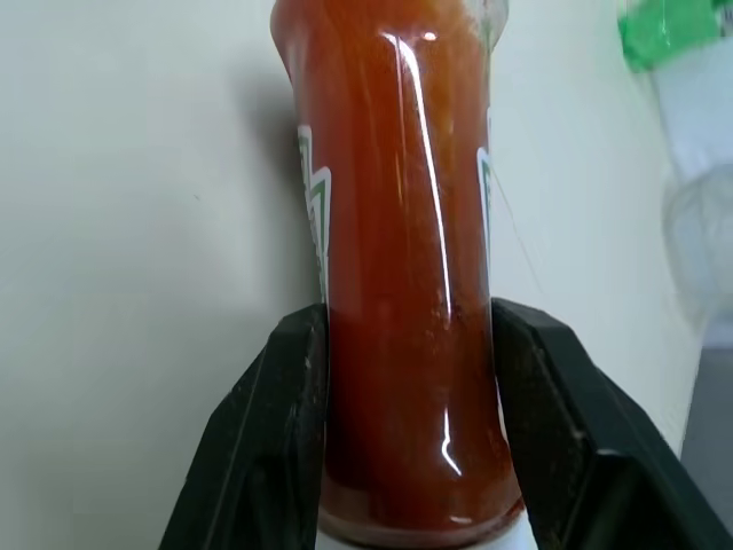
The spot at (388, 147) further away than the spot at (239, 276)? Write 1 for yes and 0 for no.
0
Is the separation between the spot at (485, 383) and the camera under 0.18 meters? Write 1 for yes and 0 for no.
1
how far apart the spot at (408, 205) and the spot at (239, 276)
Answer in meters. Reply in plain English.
The spot at (408, 205) and the spot at (239, 276) sit about 0.048 meters from each other.
